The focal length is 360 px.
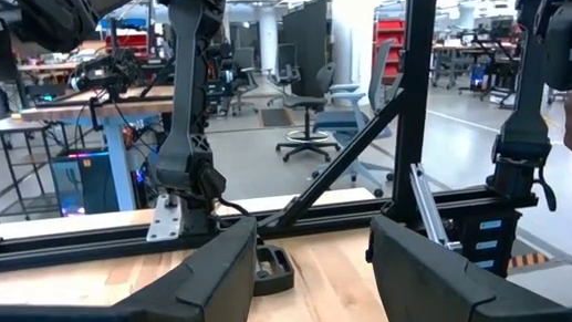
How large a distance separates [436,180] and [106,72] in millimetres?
2416

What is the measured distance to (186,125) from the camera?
0.532 metres

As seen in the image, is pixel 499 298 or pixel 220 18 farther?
pixel 220 18

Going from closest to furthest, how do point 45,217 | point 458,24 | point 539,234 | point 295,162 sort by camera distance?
point 539,234
point 45,217
point 295,162
point 458,24

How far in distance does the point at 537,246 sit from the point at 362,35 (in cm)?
298.8

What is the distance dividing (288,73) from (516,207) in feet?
10.647

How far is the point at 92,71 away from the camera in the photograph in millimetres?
1771

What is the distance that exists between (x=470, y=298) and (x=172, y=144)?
52.4cm

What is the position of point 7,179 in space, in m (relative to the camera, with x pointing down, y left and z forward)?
(0.154, 2.294, 2.909)

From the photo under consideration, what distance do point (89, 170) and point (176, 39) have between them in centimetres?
188.1

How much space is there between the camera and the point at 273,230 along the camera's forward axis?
594 mm

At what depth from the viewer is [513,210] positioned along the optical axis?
674mm

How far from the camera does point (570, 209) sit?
91.78 inches

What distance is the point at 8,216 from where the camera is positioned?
2.418m

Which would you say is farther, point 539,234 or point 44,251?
point 539,234

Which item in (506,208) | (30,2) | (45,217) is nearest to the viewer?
(30,2)

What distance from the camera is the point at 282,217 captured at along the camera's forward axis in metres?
0.595

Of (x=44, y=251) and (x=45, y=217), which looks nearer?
(x=44, y=251)

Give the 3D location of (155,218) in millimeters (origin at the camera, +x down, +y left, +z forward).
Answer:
(101, 230, 626)

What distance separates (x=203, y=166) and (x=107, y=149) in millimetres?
1836

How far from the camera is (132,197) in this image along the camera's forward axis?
2051 millimetres

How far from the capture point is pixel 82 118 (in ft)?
5.929

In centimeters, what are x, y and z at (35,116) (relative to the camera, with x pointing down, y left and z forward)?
(-22.9, 129.6, 184.4)
